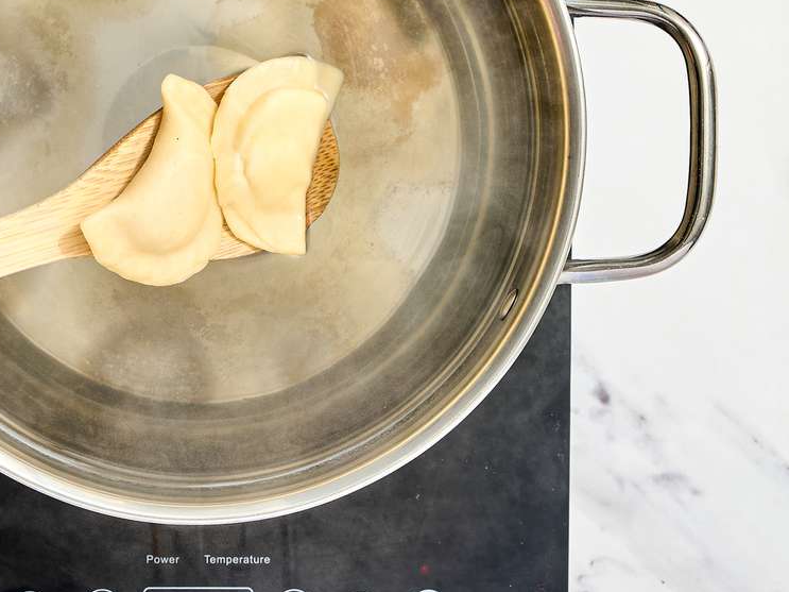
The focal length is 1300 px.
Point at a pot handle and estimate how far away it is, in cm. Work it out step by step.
Pixel: (696, 139)
Edges: (657, 273), (664, 5)
Apparent size = √((664 - 657)² + (273 - 5)²) = 268 px
Physical size ≈ 8.7 cm
Distance from the camera = focal length × physical size / apparent size = 1300 × 8.7 / 268 = 42.2 cm
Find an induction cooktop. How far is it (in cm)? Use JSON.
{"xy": [202, 589], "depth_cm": 47.6}
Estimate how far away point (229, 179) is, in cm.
44.9
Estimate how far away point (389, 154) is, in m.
0.48
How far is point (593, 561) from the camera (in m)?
0.54
